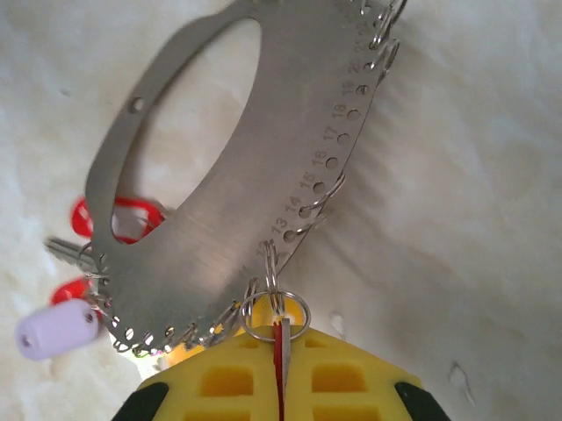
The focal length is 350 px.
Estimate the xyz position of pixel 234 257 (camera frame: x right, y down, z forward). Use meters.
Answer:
(-0.017, 0.015, 0.124)

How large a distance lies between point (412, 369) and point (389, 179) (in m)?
0.079

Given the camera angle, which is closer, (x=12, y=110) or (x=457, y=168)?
(x=457, y=168)

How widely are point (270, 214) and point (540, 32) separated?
140 mm

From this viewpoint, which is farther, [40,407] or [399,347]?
[40,407]

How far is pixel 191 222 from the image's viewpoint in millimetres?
137

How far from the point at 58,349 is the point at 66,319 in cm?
1.4

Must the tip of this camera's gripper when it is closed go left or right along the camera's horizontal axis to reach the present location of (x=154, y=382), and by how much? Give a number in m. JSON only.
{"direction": "left", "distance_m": 0.024}

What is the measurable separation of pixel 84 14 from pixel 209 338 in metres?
0.181

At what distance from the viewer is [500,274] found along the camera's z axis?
0.454 ft

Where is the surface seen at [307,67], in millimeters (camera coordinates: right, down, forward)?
(11, -59, 137)

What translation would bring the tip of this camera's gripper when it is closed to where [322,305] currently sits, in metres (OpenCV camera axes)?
(0.017, 0.004, 0.055)

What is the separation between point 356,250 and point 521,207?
6.9 centimetres

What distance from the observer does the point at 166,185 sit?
16.4cm

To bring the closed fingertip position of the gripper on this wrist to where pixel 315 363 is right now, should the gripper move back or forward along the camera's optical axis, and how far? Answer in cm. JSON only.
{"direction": "back", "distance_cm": 2.2}

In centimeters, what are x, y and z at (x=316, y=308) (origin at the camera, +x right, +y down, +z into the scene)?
(1.5, 4.0, 14.8)

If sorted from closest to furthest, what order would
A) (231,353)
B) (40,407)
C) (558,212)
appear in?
(231,353)
(558,212)
(40,407)

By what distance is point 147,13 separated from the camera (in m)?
0.176

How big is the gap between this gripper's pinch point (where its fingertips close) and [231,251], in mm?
43

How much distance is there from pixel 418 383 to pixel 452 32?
151mm

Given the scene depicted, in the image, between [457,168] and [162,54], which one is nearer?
[457,168]

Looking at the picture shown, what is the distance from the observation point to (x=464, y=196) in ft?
0.472

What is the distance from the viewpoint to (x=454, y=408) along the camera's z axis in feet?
0.447

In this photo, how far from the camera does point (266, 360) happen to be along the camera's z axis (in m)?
0.072

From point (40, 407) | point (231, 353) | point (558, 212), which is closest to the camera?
point (231, 353)

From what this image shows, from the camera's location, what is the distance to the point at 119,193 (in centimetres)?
16.8

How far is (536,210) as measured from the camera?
0.139 meters
